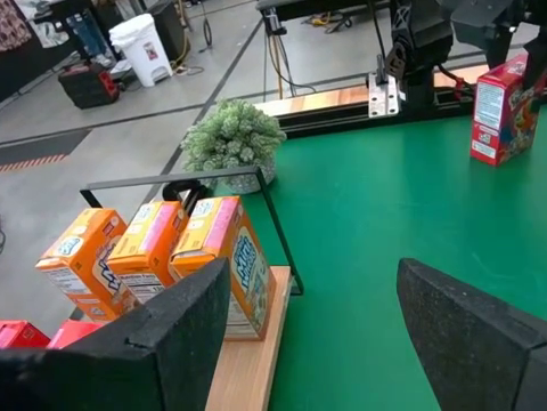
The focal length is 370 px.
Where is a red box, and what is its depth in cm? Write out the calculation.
Pixel: (507, 103)
Endpoints: (494, 165), (516, 57)
Size in the image = √((516 - 494)² + (165 - 57)²) = 110 px
Real size ≈ 13.3 cm
Distance = focal length · real size / size in the image = 370 · 13.3 / 110 = 44.7 cm
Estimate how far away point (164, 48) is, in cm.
392.8
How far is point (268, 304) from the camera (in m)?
0.36
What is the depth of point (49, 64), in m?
5.15
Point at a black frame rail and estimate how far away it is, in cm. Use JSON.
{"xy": [251, 170], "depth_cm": 31.8}
